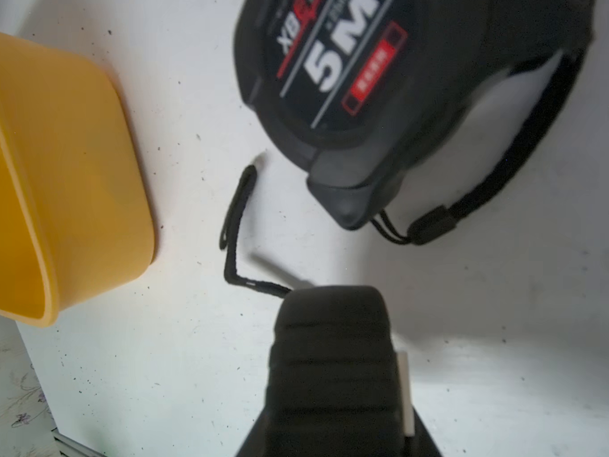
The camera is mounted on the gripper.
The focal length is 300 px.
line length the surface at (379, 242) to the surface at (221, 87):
11 centimeters
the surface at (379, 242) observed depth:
12 centimeters
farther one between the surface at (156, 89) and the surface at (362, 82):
the surface at (156, 89)
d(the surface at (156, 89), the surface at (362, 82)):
16 centimeters
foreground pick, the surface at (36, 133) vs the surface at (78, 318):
the surface at (36, 133)
